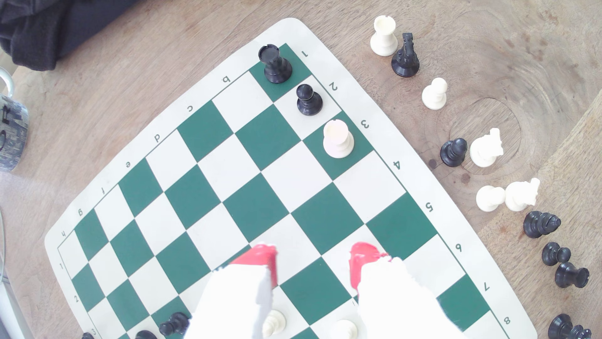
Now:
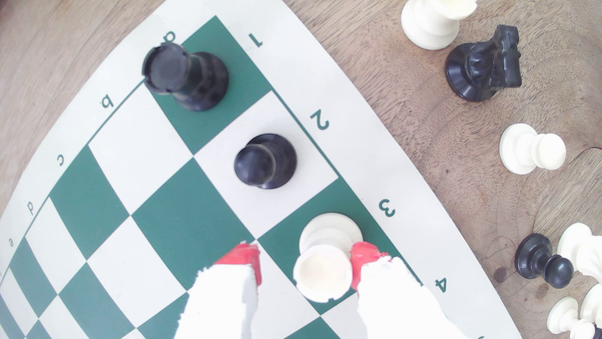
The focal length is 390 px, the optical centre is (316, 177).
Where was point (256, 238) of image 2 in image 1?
[301, 140]
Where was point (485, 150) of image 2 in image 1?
[414, 98]
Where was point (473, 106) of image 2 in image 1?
[406, 79]
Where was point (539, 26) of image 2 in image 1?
[445, 39]
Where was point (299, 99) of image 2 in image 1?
[324, 77]
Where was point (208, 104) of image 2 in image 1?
[282, 80]
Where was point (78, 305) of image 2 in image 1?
[180, 195]
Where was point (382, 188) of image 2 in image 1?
[362, 115]
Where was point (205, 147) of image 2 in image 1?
[280, 99]
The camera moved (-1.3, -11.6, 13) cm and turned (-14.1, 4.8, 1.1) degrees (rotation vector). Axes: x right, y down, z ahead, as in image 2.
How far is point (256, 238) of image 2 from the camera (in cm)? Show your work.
In image 1: (301, 140)
Lens distortion: small
Without the rotation = (301, 140) rotated by (14.1, -4.8, -1.1) degrees = (264, 39)
Parallax in y = 39 - 238 = -199 px
Pixels from centre = 39 - 177 = -138 px
Depth = (focal length * move down - pixels from centre * move ahead) / parallax = (390 * (-11.6) - (-138) * 13) / (-199) = (-4524 - (-1794)) / (-199) = -2730 / (-199) = 13.7 cm
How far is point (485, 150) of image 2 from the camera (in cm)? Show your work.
In image 1: (414, 98)
Lens distortion: too large to triangulate
Estimated depth ~ 13.0 cm
